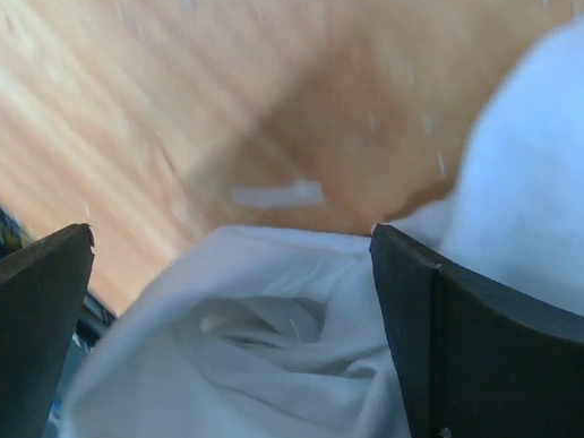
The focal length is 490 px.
The gap between the jaw tips and the crumpled white cloth at pixel (566, 129) is about 9.7 centimetres.
